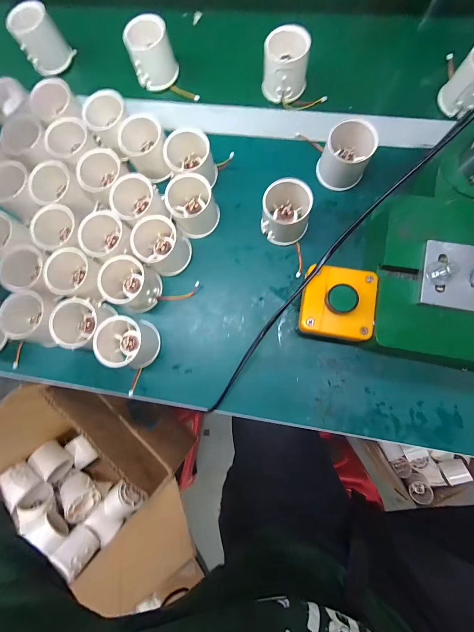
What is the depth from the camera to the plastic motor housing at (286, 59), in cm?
34.8
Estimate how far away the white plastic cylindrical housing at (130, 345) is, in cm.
31.4
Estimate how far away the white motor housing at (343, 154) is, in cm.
32.0
